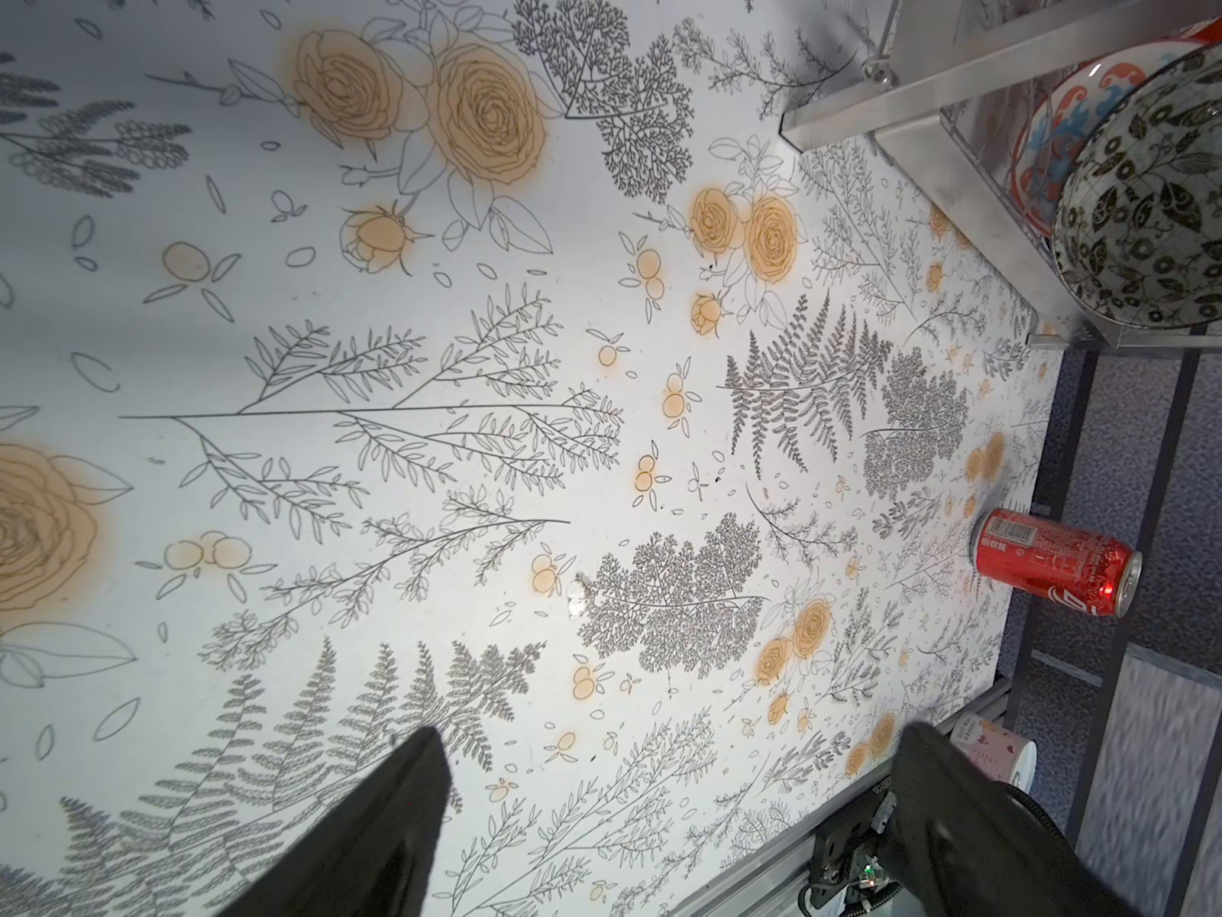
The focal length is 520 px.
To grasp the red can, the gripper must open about 6.1 centimeters.
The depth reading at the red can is 43.2 centimeters.
